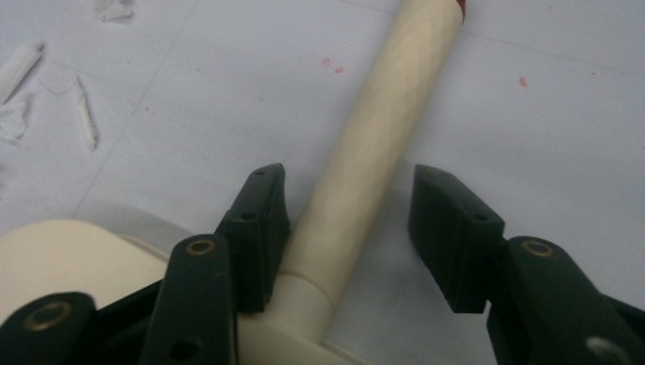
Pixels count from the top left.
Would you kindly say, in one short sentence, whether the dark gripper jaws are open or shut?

The gripper jaws are open.

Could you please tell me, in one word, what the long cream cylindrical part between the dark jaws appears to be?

Handle

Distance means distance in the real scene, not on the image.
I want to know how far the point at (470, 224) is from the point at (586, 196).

approx. 77mm

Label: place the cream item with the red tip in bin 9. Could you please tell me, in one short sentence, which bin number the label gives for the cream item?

The label says it should go in bin 9.

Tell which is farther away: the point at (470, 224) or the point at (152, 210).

the point at (152, 210)

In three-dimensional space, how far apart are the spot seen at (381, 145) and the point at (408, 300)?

approx. 49mm

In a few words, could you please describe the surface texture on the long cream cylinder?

A faint diamond-like faceted pattern

